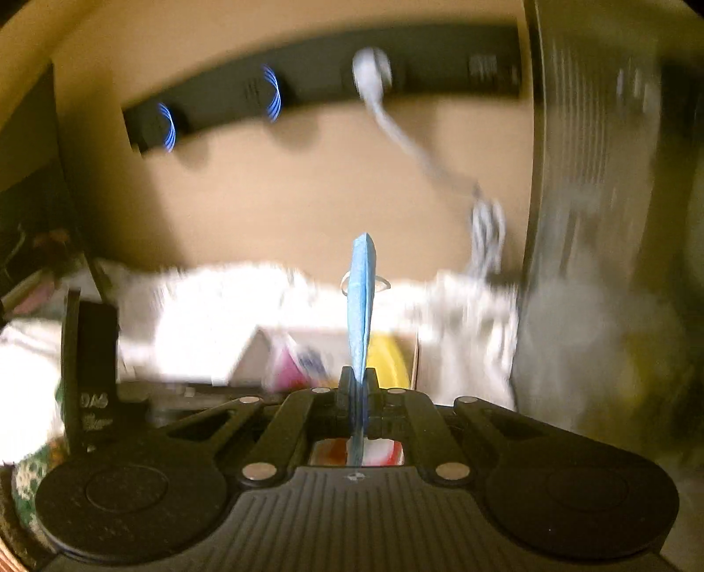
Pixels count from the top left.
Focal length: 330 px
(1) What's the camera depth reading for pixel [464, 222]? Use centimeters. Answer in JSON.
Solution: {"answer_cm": 37.6}
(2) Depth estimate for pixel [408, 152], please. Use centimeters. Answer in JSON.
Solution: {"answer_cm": 34.0}
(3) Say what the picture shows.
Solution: A black gripper holds a thin light-blue item in front of an open box on white fabric, with a black socket strip on the wall behind.
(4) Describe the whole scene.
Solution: A black gripper in the foreground holds a thin light-blue item upright. Behind it, an open box with colourful contents sits by rumpled white fabric. A black strip with blue-lit rings and a white plug runs along the beige wall, and a shiny panel stands on the right.
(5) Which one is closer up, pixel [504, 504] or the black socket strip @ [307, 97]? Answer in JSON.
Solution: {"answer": "pixel [504, 504]"}
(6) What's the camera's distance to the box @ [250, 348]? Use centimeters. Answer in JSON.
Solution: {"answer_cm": 35.5}
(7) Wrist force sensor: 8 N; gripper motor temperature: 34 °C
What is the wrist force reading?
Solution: 8 N
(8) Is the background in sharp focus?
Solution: No, the background looks soft and blurry.
